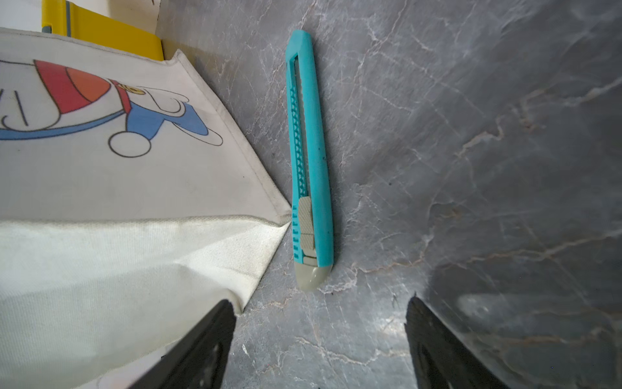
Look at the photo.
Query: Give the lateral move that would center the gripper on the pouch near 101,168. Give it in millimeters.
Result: Left: 122 millimetres.
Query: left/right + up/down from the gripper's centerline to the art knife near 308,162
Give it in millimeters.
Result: Left: 5 millimetres and up: 41 millimetres.
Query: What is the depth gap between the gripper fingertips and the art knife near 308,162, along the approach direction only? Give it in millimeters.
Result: 66 millimetres.
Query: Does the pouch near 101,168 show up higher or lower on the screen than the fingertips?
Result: Higher.
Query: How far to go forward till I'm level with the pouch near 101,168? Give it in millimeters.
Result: 52 millimetres.
